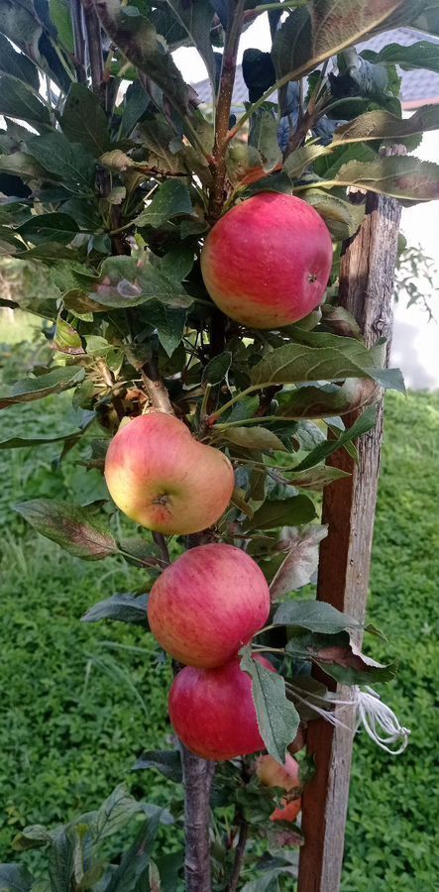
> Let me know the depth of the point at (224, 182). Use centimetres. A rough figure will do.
52
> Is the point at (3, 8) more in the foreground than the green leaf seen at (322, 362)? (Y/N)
N.
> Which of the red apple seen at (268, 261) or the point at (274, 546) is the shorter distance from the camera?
red apple seen at (268, 261)
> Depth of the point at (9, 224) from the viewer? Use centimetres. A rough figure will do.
56
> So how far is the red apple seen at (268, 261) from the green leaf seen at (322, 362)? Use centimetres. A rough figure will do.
6
